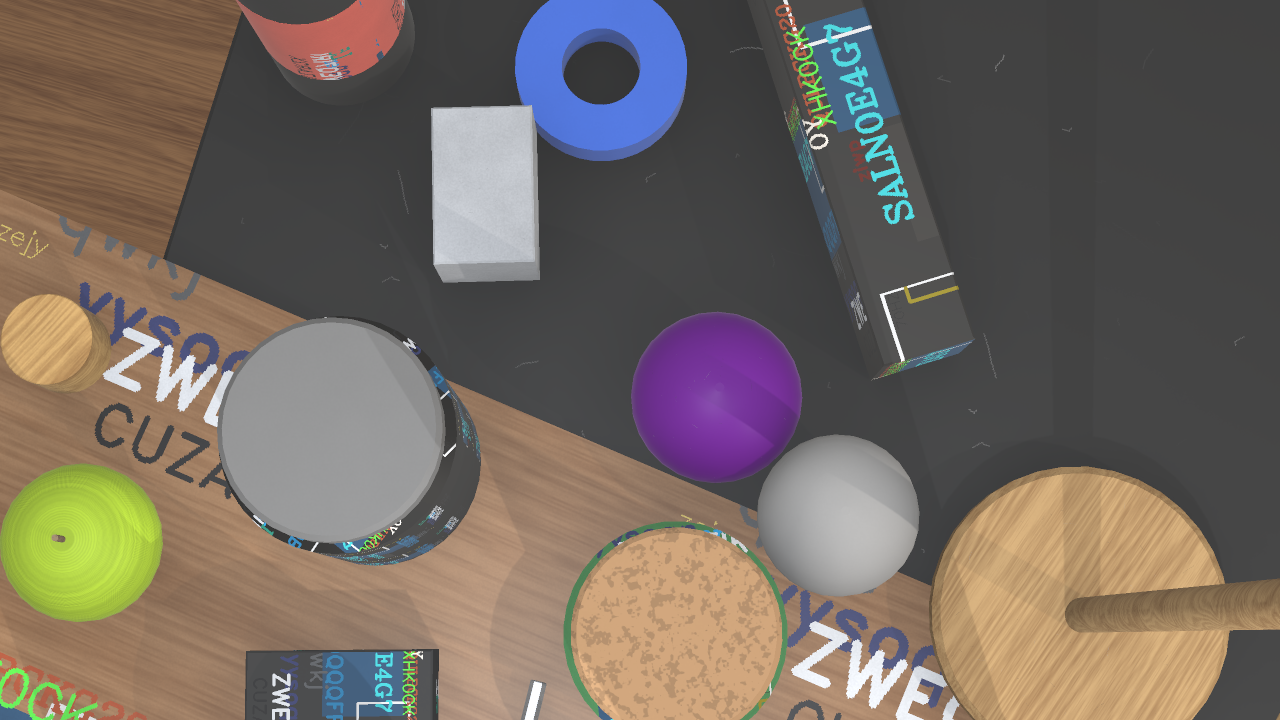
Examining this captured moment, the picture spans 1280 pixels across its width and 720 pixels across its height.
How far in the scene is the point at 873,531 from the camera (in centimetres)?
78.0

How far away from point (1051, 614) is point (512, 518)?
21.7cm

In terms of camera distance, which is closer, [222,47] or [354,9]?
[354,9]

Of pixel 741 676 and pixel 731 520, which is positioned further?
pixel 731 520

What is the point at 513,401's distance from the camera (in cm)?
84.9

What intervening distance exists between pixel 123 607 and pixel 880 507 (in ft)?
0.962

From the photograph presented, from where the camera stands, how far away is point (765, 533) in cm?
79.8

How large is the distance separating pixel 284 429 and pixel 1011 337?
0.311 m

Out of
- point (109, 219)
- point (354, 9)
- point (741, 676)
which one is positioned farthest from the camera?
point (109, 219)

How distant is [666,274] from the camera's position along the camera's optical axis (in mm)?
856

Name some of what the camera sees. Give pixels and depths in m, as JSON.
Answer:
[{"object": "jar", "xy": [675, 627], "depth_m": 0.715}]

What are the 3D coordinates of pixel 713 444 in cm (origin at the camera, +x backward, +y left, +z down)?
(-78.7, -2.8, 3.2)

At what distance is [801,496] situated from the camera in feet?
2.572

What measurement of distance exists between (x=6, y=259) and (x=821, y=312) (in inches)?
13.14

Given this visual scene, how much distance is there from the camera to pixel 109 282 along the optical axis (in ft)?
2.798

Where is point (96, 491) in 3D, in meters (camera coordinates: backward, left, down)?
(-0.792, 0.206, 0.050)

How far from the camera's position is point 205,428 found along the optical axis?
845 mm

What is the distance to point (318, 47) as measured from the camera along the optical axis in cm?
78.1
